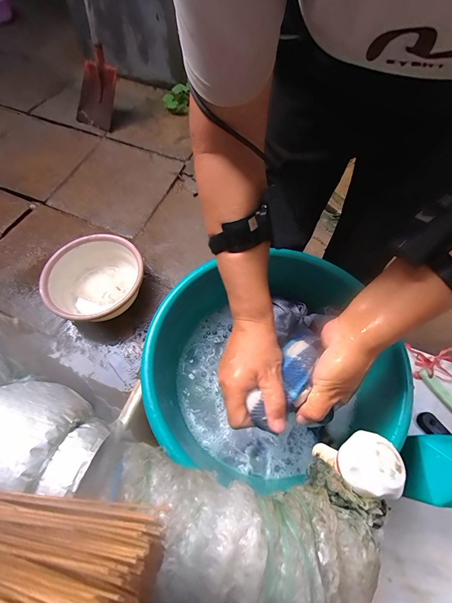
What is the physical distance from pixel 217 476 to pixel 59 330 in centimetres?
89.5

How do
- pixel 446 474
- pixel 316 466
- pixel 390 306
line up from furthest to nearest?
pixel 446 474 → pixel 390 306 → pixel 316 466

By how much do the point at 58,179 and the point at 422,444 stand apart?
1756 millimetres

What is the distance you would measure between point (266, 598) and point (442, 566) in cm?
52.8

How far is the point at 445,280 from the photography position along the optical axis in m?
0.271

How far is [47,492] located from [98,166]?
5.557 feet

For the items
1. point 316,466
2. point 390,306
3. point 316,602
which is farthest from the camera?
point 390,306

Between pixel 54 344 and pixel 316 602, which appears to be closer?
pixel 316 602

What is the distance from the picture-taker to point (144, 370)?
14.98 inches

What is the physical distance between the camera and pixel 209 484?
0.213 m

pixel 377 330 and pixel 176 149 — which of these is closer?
pixel 377 330

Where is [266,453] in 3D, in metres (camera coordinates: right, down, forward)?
(0.060, 0.226, 0.430)

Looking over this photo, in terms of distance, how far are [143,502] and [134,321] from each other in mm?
941

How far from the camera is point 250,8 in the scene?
21.6 cm

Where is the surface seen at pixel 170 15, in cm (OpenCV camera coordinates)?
(-30.8, -159.1, 161.4)

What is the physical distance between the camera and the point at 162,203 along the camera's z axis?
55.34 inches

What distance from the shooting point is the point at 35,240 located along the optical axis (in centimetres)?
122.4

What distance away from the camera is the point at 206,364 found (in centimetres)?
49.0

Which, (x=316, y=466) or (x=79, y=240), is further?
(x=79, y=240)

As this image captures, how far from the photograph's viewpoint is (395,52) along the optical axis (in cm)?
22.6

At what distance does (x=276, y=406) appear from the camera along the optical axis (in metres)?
0.312

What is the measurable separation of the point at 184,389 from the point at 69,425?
288 millimetres

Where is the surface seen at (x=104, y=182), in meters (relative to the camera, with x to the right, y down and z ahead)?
(-0.620, -0.611, 1.484)
